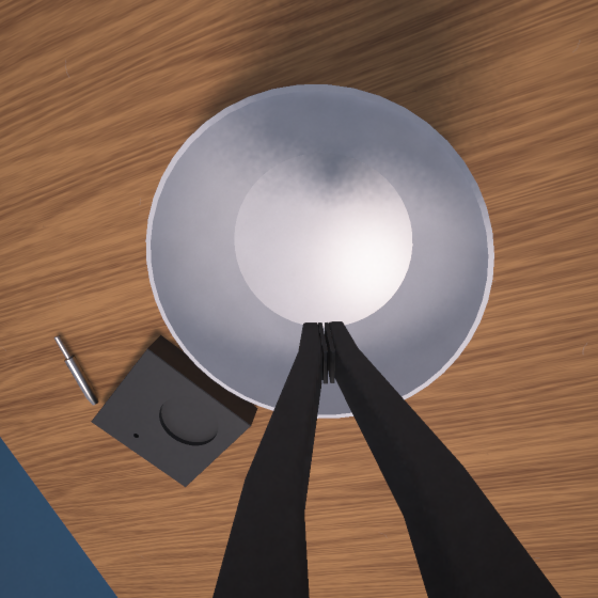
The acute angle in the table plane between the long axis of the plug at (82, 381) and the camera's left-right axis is 73 degrees.
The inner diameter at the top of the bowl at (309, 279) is 14 centimeters.
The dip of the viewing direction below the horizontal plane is 66 degrees.
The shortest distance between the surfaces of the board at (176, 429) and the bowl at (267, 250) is 5 centimeters.
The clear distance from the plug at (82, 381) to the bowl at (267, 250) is 13 centimeters.
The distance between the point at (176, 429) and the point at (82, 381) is 8 centimeters.
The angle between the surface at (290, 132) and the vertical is 36 degrees.
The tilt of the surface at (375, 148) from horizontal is 52 degrees.
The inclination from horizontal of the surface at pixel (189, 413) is 0 degrees.
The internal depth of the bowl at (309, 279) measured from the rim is 5 centimeters.
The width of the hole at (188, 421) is 4 centimeters.
